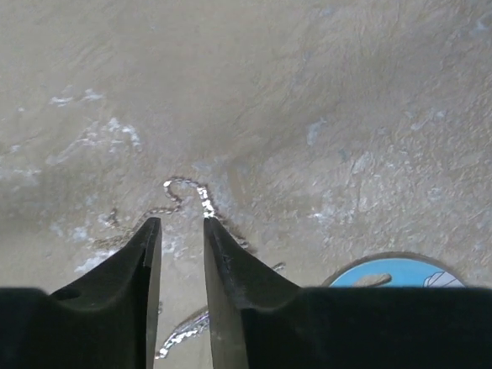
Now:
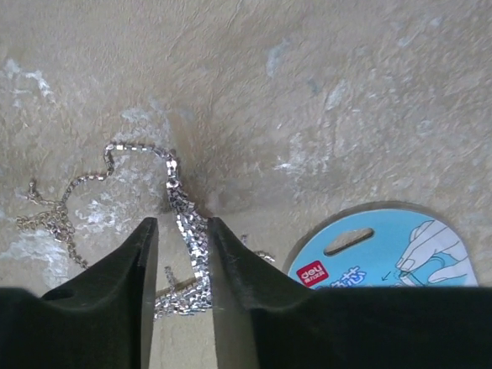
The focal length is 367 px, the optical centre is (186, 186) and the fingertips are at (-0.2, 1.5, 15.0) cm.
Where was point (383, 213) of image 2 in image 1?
[399, 262]
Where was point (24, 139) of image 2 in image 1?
[113, 177]
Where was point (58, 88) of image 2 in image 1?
[145, 141]
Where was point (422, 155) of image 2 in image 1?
[433, 215]
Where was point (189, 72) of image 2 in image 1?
[247, 137]
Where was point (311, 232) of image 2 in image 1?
[337, 273]
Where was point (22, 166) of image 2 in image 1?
[107, 198]
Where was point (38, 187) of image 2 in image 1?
[117, 215]
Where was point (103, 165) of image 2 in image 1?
[171, 202]
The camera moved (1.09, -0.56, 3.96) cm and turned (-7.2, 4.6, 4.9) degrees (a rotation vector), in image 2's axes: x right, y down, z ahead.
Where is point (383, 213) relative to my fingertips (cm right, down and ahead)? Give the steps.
Same point in image 1: (399, 262)
Lens distortion: small
Without the rotation = (399, 262) rotated by (7.2, -4.6, -4.9) degrees = (362, 197)
Parallax in x = 362 - 383 = -21 px
Pixels from centre = 362 - 186 = 176 px
Depth = (focal length * move right - pixels from centre * move ahead) / parallax = (367 * 1.09 - 176 * 3.96) / (-21) = (400.03 - 696.96) / (-21) = -296.93 / (-21) = 14.1 cm
Right of the camera = (x - centre x) * depth / focal length = (383 - 186) * 14.1 / 367 = 7.6 cm
Down from the camera = (y - centre y) * depth / focal length = (213 - 186) * 14.1 / 367 = 1.0 cm
Offset = (right, down, depth) - fingertips = (7.6, 1.0, 14.1) - (-0.2, 1.5, 15.0) = (7.8, -0.5, -0.9) cm
Between the fingers? no
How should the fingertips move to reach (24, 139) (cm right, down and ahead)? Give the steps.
Same point in image 1: (113, 177)
Lens distortion: small
Without the rotation = (113, 177) rotated by (7.2, -4.6, -4.9) degrees = (78, 138)
Parallax in x = 78 - 24 = 54 px
Pixels from centre = 78 - 186 = -108 px
Depth = (focal length * move right - pixels from centre * move ahead) / parallax = (367 * 1.09 - (-108) * 3.96) / 54 = (400.03 - (-427.68)) / 54 = 827.71 / 54 = 15.3 cm
Right of the camera = (x - centre x) * depth / focal length = (24 - 186) * 15.3 / 367 = -6.8 cm
Down from the camera = (y - centre y) * depth / focal length = (139 - 186) * 15.3 / 367 = -2.0 cm
Offset = (right, down, depth) - fingertips = (-6.8, -2.0, 15.3) - (-0.2, 1.5, 15.0) = (-6.6, -3.5, 0.3) cm
Between the fingers? no
